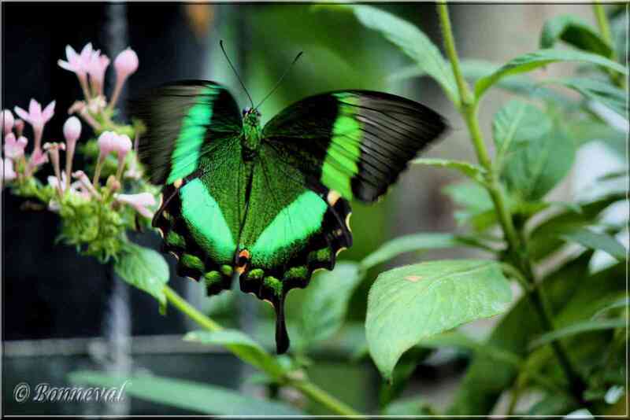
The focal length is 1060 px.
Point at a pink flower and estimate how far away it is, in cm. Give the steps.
Location: (71, 143)
Edges: (66, 186), (73, 116)
Apparent size = sqrt((73 - 66)^2 + (186 - 116)^2) = 70 px
True size: about 1.8 cm
Distance from the camera = focal length * true size / apparent size = 1060 * 1.8 / 70 = 27.3 cm
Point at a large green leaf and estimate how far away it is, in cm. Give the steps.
Location: (186, 394)
Edges: (69, 375), (302, 414)
Apparent size = sqrt((302 - 69)^2 + (414 - 375)^2) = 236 px
True size: about 9.5 cm
Distance from the camera = focal length * true size / apparent size = 1060 * 9.5 / 236 = 42.7 cm
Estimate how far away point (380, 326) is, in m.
0.268
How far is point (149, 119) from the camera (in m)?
0.264
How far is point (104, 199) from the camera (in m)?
0.284
